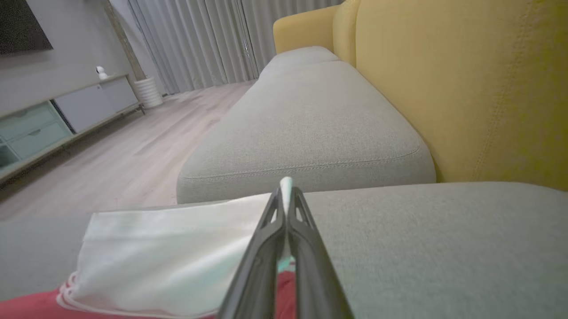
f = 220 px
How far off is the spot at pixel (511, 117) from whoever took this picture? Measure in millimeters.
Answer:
about 297 mm
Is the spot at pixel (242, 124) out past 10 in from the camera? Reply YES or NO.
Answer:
YES
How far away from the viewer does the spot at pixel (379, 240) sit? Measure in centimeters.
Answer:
about 20.6 cm
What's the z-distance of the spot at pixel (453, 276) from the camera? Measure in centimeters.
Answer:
about 16.5 cm
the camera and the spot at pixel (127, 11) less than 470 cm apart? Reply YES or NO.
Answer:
YES
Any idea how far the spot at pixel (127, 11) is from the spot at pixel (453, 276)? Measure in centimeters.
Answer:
about 416.1 cm
